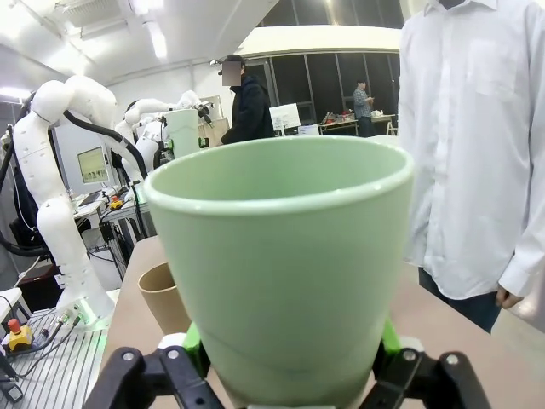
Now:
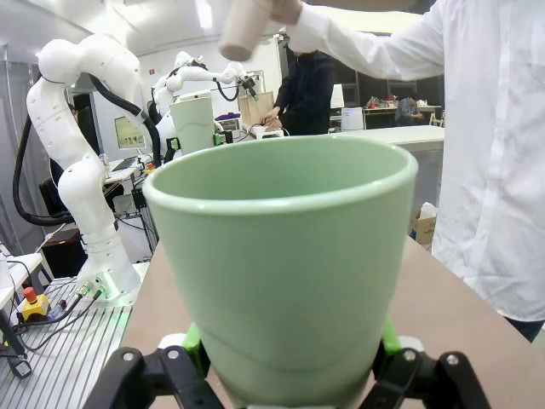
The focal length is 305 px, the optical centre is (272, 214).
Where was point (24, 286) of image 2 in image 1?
[7, 319]
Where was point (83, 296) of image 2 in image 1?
[64, 324]
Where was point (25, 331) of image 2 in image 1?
[13, 360]
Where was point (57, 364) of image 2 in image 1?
[45, 387]
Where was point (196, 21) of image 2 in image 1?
[151, 52]
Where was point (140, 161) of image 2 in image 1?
[104, 194]
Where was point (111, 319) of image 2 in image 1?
[92, 342]
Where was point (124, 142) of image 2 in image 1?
[88, 177]
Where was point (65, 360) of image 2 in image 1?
[53, 383]
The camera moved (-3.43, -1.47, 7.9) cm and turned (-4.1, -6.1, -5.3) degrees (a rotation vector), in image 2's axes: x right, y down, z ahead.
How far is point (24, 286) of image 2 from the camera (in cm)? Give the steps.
Same point in image 1: (7, 319)
Lens distortion: too large to triangulate
Estimated depth: about 78.9 cm
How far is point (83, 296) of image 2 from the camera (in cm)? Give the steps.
Same point in image 1: (64, 324)
Lens distortion: too large to triangulate
Estimated depth: about 72.6 cm
